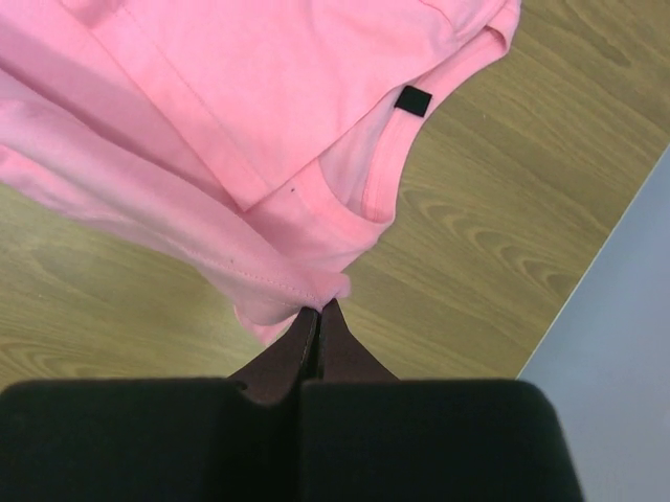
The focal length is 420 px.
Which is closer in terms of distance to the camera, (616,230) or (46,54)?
(46,54)

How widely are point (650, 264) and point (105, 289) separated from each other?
405 mm

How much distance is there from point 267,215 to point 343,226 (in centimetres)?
5.1

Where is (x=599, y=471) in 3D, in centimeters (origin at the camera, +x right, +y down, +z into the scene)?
(18.3, 15.2, 28.6)

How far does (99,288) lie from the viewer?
268mm

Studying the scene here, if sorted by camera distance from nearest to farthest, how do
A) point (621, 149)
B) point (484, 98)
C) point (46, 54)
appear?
point (46, 54) < point (484, 98) < point (621, 149)

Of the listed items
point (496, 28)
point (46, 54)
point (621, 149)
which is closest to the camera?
point (46, 54)

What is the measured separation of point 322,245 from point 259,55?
12.4 centimetres

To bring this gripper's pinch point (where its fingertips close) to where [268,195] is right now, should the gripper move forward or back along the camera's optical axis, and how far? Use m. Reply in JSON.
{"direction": "forward", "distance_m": 0.121}

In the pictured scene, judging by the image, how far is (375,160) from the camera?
27.9 cm

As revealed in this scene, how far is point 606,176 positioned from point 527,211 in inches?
2.92

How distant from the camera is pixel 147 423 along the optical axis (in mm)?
32

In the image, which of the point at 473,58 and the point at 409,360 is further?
the point at 409,360

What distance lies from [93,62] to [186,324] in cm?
17.1

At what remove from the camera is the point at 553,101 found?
30.2cm

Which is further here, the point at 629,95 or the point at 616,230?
the point at 616,230

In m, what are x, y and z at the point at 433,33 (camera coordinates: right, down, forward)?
(0.060, -0.137, 0.255)

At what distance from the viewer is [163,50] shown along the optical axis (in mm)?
239

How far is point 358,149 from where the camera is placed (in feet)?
0.90

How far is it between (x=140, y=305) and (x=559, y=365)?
329 millimetres

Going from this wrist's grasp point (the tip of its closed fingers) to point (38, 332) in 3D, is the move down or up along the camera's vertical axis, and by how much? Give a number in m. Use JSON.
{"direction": "down", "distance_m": 0.032}

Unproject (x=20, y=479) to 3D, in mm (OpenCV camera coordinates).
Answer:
(-23, 16, 30)

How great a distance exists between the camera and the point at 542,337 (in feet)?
1.16

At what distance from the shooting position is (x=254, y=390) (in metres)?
0.07

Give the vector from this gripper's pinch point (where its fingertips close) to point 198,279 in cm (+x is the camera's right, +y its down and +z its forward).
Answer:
(-8.9, -0.2, 13.1)

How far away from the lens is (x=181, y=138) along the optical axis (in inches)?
9.92

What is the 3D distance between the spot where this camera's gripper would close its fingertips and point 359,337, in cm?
17.4
